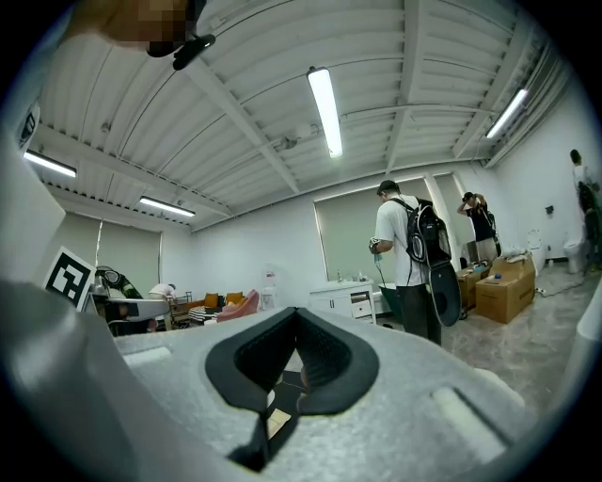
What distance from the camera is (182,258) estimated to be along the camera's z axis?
3.63 metres

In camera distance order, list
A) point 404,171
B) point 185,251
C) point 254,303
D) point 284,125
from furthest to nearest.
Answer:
point 185,251 → point 404,171 → point 254,303 → point 284,125

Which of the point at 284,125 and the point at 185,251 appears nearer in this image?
the point at 284,125

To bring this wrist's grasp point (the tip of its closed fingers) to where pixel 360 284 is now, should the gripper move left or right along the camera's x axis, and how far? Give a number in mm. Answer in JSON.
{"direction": "right", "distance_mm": 969}

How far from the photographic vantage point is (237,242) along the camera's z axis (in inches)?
138.43

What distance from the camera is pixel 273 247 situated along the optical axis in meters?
3.21

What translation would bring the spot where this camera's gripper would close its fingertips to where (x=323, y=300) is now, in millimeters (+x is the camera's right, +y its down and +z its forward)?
(406, 935, 2053)

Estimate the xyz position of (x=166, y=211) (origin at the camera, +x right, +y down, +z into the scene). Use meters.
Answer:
(-3.438, -0.718, 2.907)

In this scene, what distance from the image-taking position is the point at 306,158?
7.563 feet

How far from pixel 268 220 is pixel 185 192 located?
74.50 inches

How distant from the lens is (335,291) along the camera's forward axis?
6.999ft

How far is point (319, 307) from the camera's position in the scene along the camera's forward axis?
2.16 m

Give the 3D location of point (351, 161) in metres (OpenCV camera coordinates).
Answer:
(1.032, -1.503, 2.485)

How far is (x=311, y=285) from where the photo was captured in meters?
2.81

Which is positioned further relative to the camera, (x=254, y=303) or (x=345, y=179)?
(x=345, y=179)

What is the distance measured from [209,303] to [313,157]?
422.1 centimetres

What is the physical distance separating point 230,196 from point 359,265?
3.15 m

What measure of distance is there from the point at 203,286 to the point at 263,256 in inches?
88.29

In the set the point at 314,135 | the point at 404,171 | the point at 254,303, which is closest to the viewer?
the point at 314,135

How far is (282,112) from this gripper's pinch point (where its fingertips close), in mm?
2052

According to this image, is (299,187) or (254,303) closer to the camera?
(254,303)

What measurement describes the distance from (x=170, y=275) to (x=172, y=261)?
41.2 centimetres

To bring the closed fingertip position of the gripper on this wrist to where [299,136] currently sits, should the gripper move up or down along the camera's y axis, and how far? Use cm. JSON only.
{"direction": "up", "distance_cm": 126.8}

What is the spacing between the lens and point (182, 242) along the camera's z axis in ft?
12.21

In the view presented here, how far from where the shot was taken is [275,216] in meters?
3.34

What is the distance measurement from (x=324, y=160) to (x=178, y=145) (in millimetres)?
2350

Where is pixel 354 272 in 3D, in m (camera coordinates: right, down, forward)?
(1.100, 0.661, 2.664)
